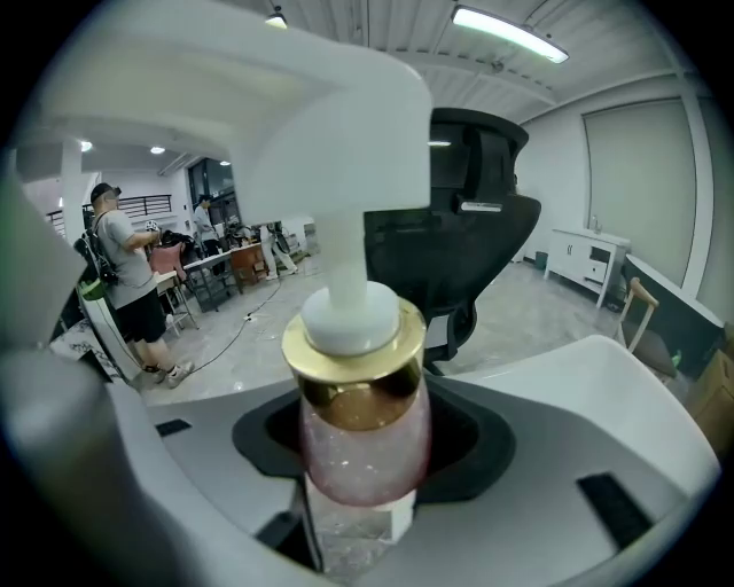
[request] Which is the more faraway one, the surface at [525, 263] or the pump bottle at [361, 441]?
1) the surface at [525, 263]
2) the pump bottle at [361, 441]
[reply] 1
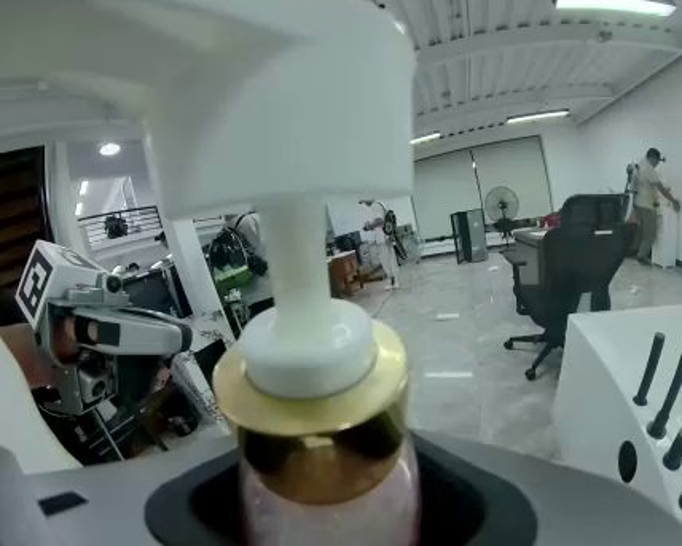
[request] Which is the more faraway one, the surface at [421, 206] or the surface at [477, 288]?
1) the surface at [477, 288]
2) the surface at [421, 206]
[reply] 2
